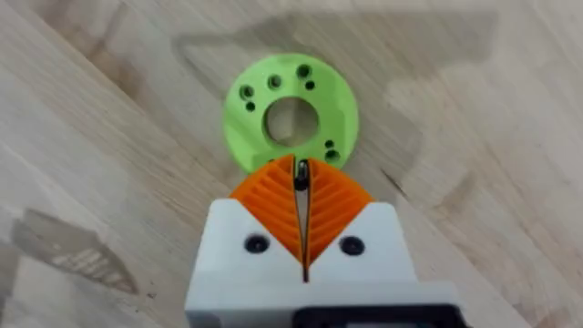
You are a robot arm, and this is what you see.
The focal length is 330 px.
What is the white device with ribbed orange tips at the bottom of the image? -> It is a gripper with two fingers.
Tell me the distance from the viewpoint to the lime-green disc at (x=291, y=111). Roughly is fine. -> ~23 centimetres.
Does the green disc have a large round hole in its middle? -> Yes, it does.
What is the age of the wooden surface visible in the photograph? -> The age of the wooden surface cannot be determined from the photograph.
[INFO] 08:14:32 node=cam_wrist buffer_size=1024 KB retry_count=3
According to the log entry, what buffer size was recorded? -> The recorded buffer size was 1024 KB.
